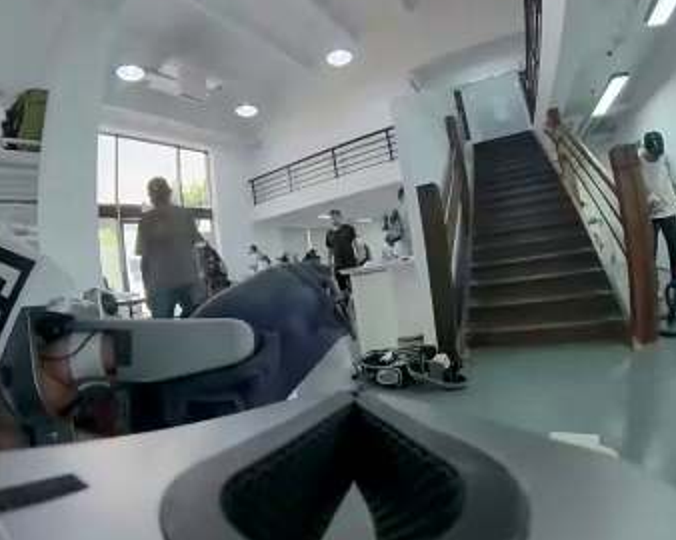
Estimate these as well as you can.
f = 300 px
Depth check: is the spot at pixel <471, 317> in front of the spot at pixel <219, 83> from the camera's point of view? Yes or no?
Yes
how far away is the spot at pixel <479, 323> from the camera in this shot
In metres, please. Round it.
About 2.2m.
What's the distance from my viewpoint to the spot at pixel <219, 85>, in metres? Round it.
Around 6.4m.
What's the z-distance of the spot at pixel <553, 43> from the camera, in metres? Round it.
About 1.9m.
